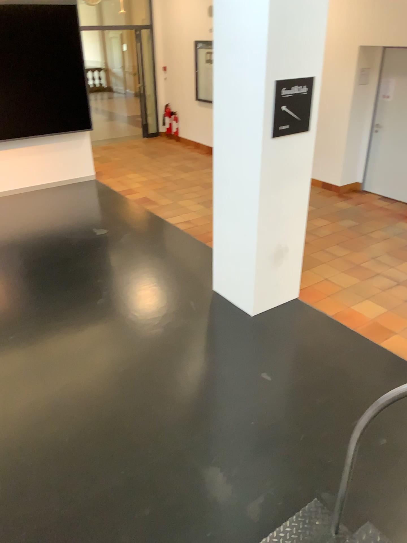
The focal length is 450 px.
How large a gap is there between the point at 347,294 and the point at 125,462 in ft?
8.82

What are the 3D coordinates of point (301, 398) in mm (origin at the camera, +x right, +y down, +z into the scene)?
(692, 936, 3172)

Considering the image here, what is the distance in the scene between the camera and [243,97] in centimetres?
343

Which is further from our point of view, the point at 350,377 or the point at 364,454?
the point at 350,377

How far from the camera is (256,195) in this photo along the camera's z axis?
3588 mm

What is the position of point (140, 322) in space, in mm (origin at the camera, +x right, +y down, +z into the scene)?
(-563, 509, 4047)

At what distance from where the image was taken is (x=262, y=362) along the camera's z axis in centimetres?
354

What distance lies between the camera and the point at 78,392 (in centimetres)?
325

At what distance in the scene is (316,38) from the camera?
327 centimetres

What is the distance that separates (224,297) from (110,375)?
4.67 feet

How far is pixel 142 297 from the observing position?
4.42 m

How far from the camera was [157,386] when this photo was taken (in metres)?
3.31

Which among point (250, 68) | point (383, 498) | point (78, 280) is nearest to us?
point (383, 498)

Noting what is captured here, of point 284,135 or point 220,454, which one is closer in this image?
point 220,454

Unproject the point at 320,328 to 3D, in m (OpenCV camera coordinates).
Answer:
(1.02, 0.55, 3.93)

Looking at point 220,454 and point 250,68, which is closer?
point 220,454

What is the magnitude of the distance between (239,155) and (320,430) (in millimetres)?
2149

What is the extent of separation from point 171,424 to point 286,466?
78 centimetres

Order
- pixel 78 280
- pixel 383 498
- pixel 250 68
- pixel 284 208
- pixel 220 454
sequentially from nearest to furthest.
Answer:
pixel 383 498
pixel 220 454
pixel 250 68
pixel 284 208
pixel 78 280

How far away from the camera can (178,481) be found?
2.60 m

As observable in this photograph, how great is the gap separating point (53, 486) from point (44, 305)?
78.9 inches

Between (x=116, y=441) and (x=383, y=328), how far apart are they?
7.94 ft

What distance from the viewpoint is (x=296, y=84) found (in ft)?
11.0
